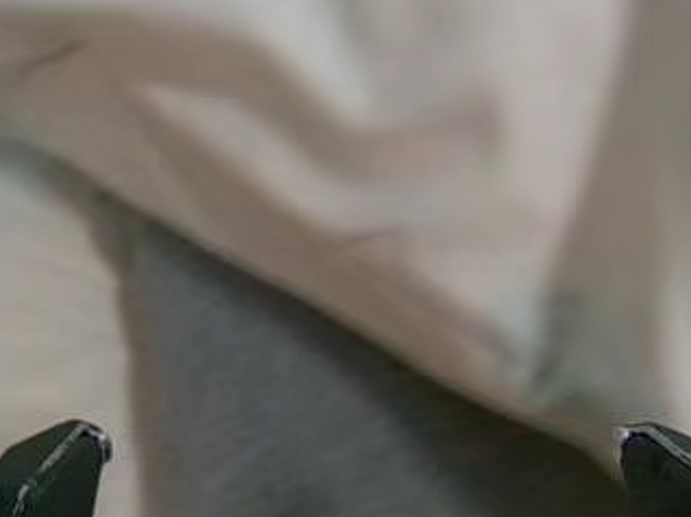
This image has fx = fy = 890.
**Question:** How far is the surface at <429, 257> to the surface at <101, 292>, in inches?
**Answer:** Around 7.6 in.

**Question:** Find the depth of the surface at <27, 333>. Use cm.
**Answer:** Around 33.3 cm.

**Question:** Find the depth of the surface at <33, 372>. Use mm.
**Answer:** Around 323 mm.

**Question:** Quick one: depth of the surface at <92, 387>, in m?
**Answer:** Around 0.315 m.

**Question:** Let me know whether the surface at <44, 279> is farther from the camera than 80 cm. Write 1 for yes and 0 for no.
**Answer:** 0

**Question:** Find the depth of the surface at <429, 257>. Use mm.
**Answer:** Around 182 mm.

